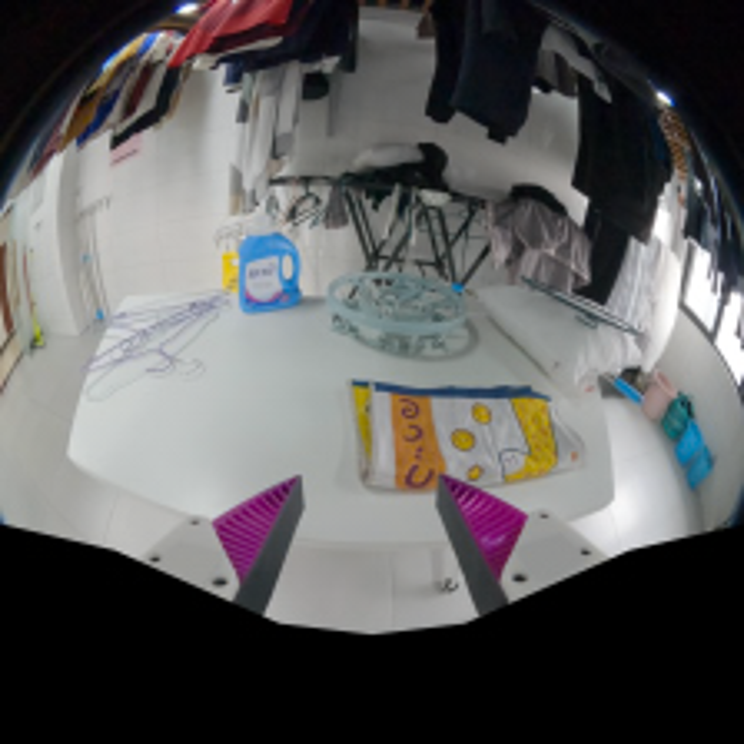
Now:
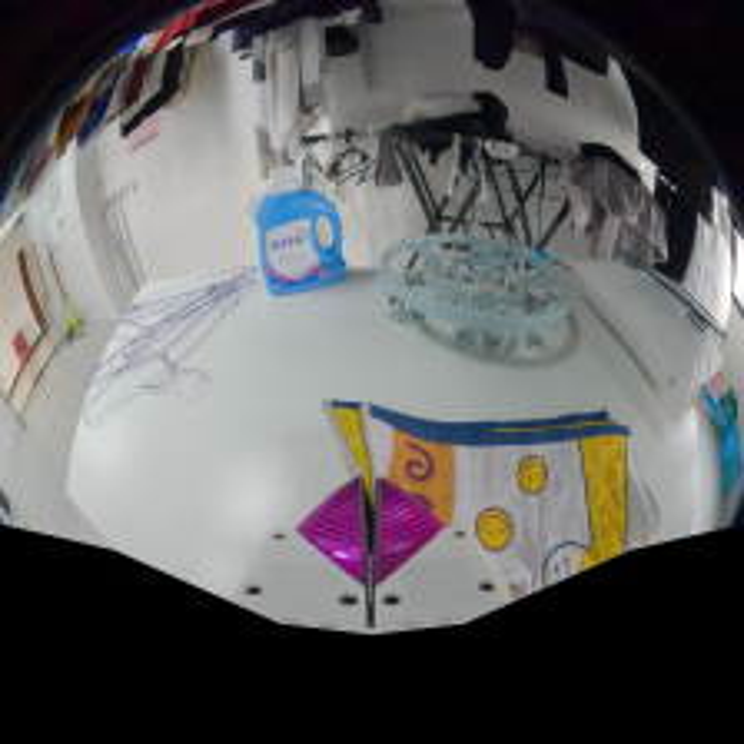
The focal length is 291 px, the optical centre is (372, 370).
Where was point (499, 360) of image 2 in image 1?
[411, 356]
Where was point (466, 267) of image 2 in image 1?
[391, 295]
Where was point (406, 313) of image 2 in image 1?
[344, 327]
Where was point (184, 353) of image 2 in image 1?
[177, 350]
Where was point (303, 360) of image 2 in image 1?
[274, 355]
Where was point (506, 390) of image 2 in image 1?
[414, 373]
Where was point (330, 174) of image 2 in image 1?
[289, 216]
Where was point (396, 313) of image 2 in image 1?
[337, 327]
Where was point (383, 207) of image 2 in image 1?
[328, 246]
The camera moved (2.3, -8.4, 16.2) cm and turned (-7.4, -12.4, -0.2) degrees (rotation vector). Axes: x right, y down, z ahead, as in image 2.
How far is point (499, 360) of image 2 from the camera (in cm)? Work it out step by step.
In image 1: (411, 356)
Lens distortion: too large to triangulate
Estimated depth ≈ 37.0 cm
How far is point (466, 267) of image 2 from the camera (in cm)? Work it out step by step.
In image 1: (391, 295)
Lens distortion: too large to triangulate
Estimated depth ≈ 46.8 cm
